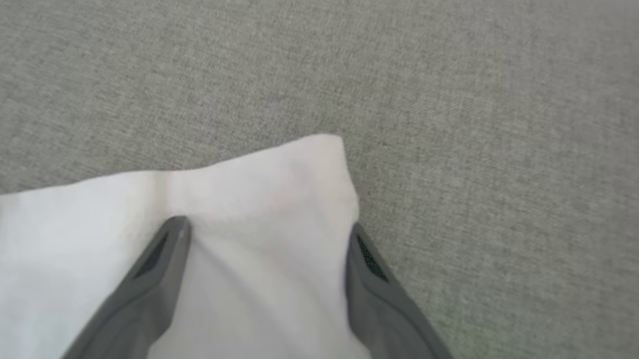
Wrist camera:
Where along the depth axis is the spot at [382, 313], counting from the camera? (Unit: cm)
7.7
Where along the depth axis is the spot at [300, 125], counting from the camera? (Unit: cm)
11.8
Where along the depth axis is the spot at [146, 121], counting from the camera? (Unit: cm)
11.5
Where along the depth axis is the spot at [546, 245], counting from the camera? (Unit: cm)
11.5
Where along the depth axis is the spot at [226, 21], counting from the camera? (Unit: cm)
13.0
